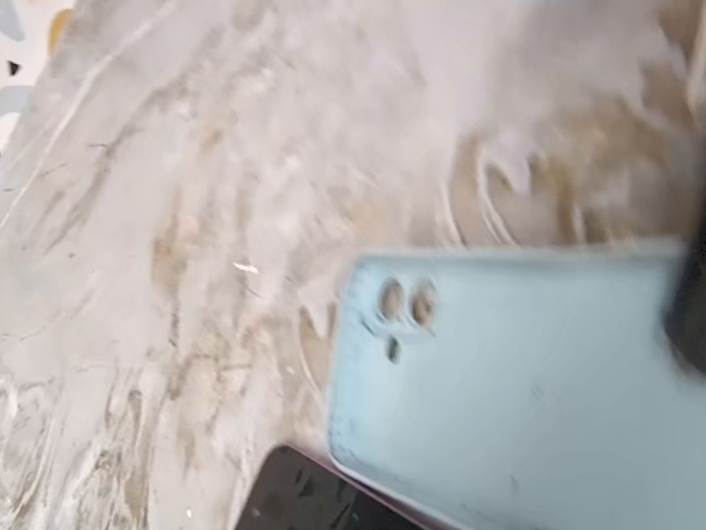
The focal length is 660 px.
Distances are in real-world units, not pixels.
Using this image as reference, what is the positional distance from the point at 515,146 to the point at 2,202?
0.47 m

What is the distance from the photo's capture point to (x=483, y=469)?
192mm

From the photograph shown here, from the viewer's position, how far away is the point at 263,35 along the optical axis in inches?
15.30

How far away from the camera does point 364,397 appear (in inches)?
9.20

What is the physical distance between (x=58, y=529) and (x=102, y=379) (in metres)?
0.08

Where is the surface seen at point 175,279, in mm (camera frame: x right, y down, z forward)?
(-97, 10, 353)

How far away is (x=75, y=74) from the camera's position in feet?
1.81

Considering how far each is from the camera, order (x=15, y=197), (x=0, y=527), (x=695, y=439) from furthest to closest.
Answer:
(x=15, y=197), (x=0, y=527), (x=695, y=439)

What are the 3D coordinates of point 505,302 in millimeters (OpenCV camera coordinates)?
(46, 13, 205)

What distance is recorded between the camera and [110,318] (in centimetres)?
37.9

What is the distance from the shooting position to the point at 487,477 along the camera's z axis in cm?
19.0

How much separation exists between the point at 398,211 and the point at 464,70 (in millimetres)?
60

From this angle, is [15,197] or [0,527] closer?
[0,527]

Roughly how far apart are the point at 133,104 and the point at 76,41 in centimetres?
15.9

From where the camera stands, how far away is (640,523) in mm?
155

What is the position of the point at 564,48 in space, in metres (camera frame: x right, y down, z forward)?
(0.075, -0.071, 0.256)

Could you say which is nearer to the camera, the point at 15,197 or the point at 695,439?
the point at 695,439

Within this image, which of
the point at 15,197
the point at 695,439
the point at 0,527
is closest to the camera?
the point at 695,439

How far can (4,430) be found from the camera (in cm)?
40.9

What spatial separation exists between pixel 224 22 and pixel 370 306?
0.823 feet

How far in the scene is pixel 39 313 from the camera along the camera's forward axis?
435 millimetres

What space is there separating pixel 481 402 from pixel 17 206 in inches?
18.12
